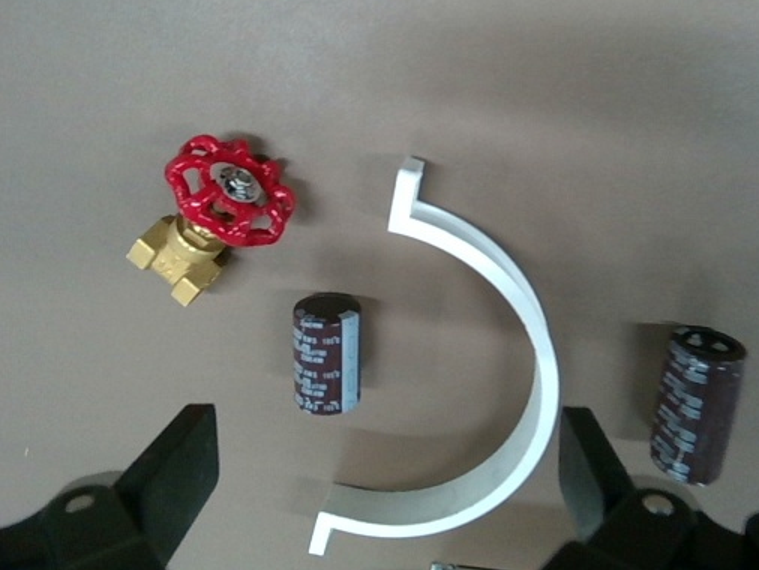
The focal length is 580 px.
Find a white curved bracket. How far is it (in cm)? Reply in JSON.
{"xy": [387, 515], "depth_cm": 28.1}
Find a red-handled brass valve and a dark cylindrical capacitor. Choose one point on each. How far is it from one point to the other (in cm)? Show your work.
Red-handled brass valve: pixel (234, 203), depth: about 21.7 cm
Dark cylindrical capacitor: pixel (698, 395), depth: about 23.7 cm
Gap across the image: about 19.9 cm
Depth gap = 23.7 - 21.7 = 2.0 cm
Straight-line distance = sqrt(gap across the image^2 + depth gap^2) = sqrt(19.9^2 + 2.0^2) = 20.0 cm
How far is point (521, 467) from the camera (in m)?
0.258
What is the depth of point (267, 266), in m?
0.267
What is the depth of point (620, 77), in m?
0.230
